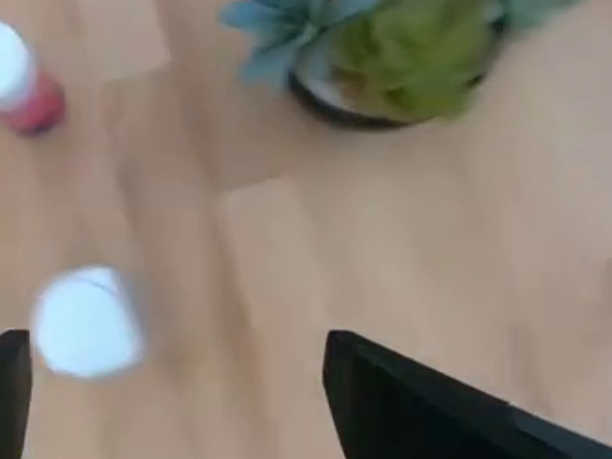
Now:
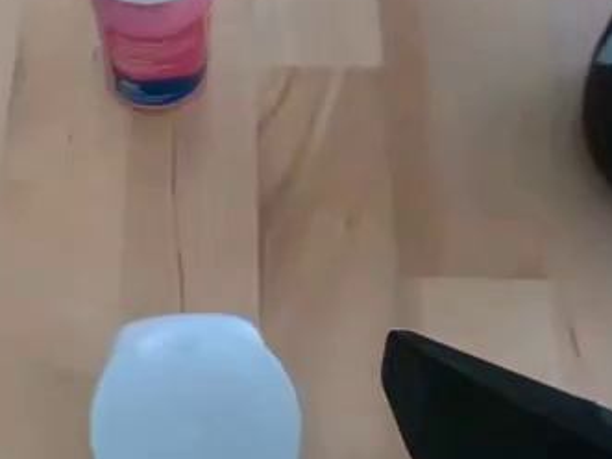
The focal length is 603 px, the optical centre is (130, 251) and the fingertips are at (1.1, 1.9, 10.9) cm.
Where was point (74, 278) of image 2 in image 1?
[27, 253]
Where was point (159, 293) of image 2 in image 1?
[75, 245]
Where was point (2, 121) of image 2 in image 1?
out of view
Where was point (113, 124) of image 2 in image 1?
[19, 154]
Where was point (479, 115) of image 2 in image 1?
[235, 79]
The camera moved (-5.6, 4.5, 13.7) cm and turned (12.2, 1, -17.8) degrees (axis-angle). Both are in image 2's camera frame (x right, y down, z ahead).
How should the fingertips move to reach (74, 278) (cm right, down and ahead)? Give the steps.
Match in image 1: (27, 253)
Lens distortion: small
Corrected for the turn = (27, 253) rotated by (-12.2, -1, 17.8) degrees = (-1, 347)
Shift in x = -1 − 74 = -75 px
Pixels from centre = -1 − 130 = -131 px
Depth = (focal length × move right − pixels from centre × move ahead) / shift = (603 × (-5.6) − (-131) × 13.7) / (-75) = (-3376.8 − (-1794.7)) / (-75) = -1582.1 / (-75) = 21.1 cm
Right of the camera = (x − centre x) × depth / focal length = (74 − 130) × 21.1 / 603 = -2.0 cm
Down from the camera = (y − centre y) × depth / focal length = (278 − 251) × 21.1 / 603 = 0.9 cm
Offset = (right, down, depth) − fingertips = (-2.0, 0.9, 21.1) − (1.1, 1.9, 10.9) = (-3.1, -1.0, 10.2) cm
Between the fingers? no
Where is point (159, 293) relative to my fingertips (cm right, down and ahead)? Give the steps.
Match in image 1: (75, 245)
Lens distortion: small
Corrected for the turn = (75, 245) rotated by (-12.2, -1, 17.8) degrees = (48, 354)
Shift in x = 48 − 159 = -111 px
Pixels from centre = 48 − 130 = -82 px
Depth = (focal length × move right − pixels from centre × move ahead) / shift = (603 × (-5.6) − (-82) × 13.7) / (-111) = (-3376.8 − (-1123.4)) / (-111) = -2253.4 / (-111) = 20.3 cm
Right of the camera = (x − centre x) × depth / focal length = (159 − 130) × 20.3 / 603 = 1.0 cm
Down from the camera = (y − centre y) × depth / focal length = (293 − 251) × 20.3 / 603 = 1.4 cm
Offset = (right, down, depth) − fingertips = (1.0, 1.4, 20.3) − (1.1, 1.9, 10.9) = (-0.1, -0.5, 9.4) cm
Between the fingers? no
